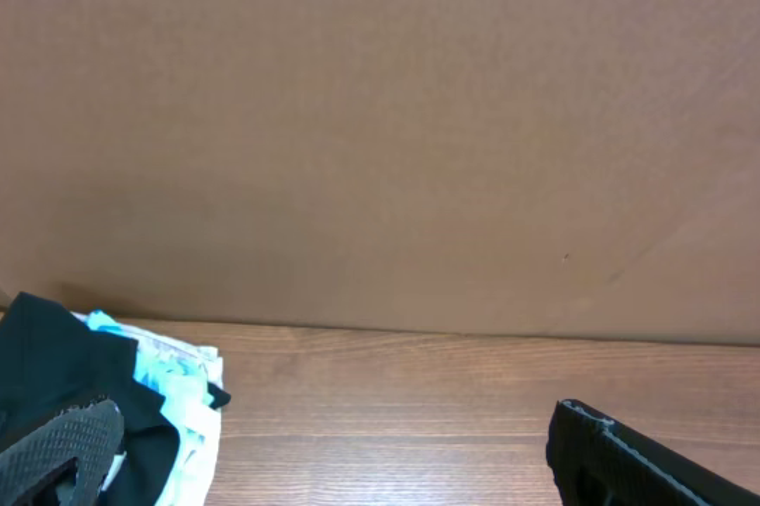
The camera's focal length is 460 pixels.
In this picture, the black cloth at <45, 360> is left of the gripper or right?

left

How far ahead of your fingertips is the black cloth at <45, 360>, counting only the way the gripper faces? Measure in inches.

10.9 in

